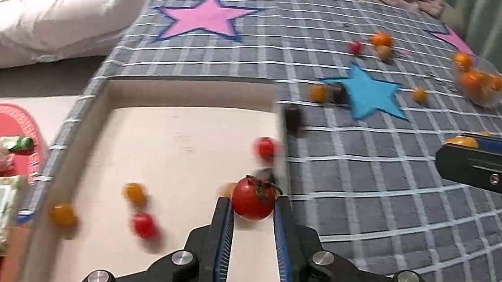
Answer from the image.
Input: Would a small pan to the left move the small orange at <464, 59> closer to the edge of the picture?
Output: Yes
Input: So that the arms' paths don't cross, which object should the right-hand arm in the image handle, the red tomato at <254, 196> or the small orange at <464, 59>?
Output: The small orange
